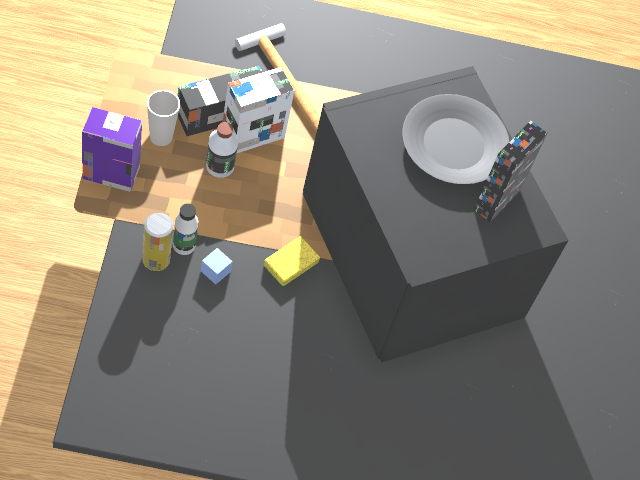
point-to-point distance the bottle at pixel (222, 151)–the plate at pixel (454, 138) (centimetres) = 47
depth at the bottle at pixel (222, 151) (centimetres) = 275
point-to-point distance the spot at (431, 188)–the box at pixel (259, 108) (centimetres) = 43
